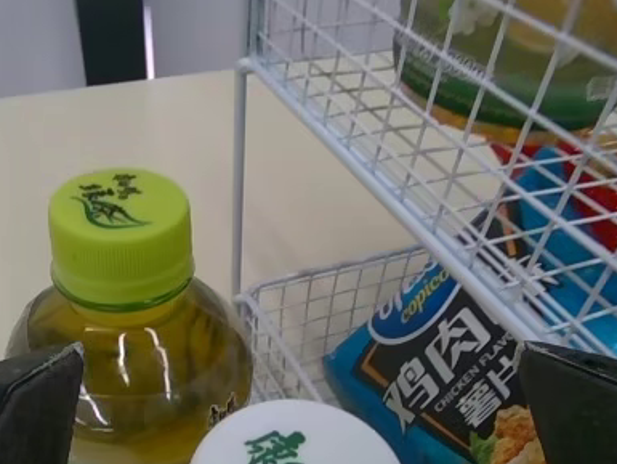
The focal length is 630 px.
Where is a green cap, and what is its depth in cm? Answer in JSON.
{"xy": [116, 220], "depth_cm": 12.7}
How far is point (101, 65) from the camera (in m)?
0.683
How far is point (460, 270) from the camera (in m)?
0.130
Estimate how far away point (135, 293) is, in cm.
13.1
